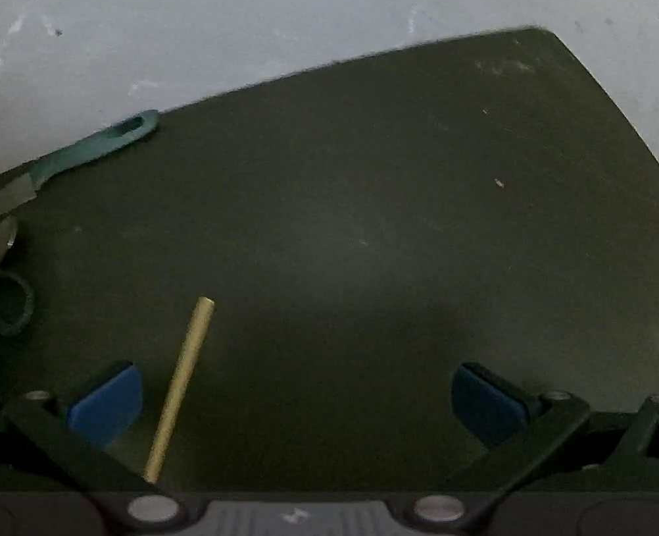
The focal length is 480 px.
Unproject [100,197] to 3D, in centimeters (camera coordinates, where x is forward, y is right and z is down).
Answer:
(27.4, -14.0, -4.2)

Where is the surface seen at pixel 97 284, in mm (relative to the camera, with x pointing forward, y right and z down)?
(244, -125, 10)

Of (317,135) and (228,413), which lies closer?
(228,413)

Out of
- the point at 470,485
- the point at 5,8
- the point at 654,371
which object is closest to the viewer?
the point at 470,485

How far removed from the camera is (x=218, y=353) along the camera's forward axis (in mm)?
217

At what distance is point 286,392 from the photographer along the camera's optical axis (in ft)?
0.670

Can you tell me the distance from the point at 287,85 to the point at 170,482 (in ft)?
0.784

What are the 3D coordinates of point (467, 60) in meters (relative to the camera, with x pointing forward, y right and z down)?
(0.287, 0.091, -0.132)

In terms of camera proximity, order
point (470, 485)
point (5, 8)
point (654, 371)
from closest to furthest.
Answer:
point (470, 485) < point (654, 371) < point (5, 8)

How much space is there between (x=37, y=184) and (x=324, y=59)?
214 mm

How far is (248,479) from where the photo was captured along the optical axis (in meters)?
0.188

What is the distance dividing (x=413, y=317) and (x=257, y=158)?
0.417 ft

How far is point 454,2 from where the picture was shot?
27.7cm

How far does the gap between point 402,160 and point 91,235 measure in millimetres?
182

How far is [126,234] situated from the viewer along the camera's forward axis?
257 millimetres

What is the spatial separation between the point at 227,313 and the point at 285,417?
0.189ft

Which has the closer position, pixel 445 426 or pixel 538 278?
pixel 445 426

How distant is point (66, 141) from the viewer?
0.305 meters

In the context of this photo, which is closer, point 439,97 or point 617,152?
point 617,152

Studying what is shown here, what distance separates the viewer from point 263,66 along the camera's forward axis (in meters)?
0.294

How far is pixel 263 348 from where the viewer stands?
0.215 m

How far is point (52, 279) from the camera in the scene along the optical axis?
0.820 feet

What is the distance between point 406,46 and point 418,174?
11.1cm
